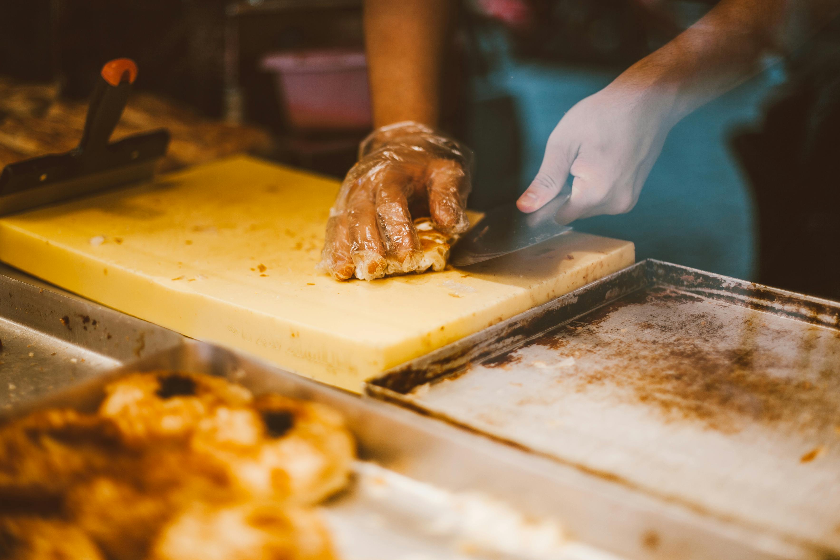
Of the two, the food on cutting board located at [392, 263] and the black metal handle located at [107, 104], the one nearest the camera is the food on cutting board.
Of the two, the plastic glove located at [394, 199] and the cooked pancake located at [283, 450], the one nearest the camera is the cooked pancake.
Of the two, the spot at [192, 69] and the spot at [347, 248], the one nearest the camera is the spot at [347, 248].
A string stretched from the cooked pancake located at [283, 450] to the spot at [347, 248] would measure 25.6 cm.
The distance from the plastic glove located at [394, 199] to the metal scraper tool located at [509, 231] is 10.5 cm.
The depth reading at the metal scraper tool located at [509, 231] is 82.9 cm.
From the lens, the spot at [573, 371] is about 72.6 cm away.
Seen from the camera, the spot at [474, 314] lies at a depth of 74.9 cm.
